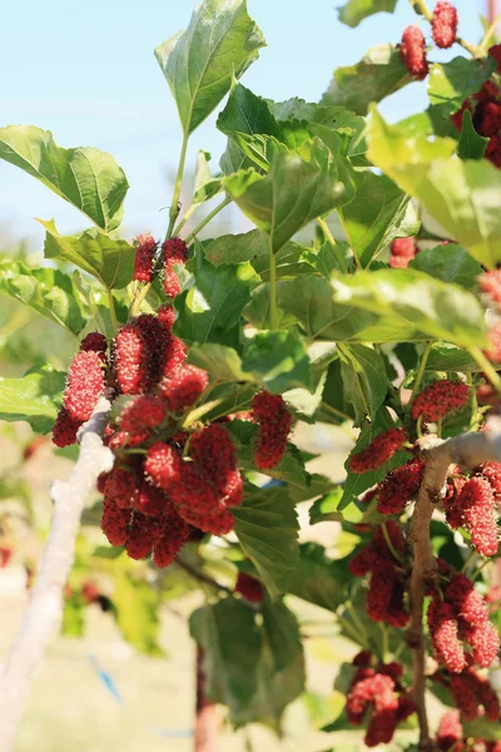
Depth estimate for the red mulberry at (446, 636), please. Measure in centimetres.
52.9

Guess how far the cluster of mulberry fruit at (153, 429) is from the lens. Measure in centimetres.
44.4

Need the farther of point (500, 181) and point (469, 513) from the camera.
point (469, 513)

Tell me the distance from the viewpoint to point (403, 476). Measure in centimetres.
48.5

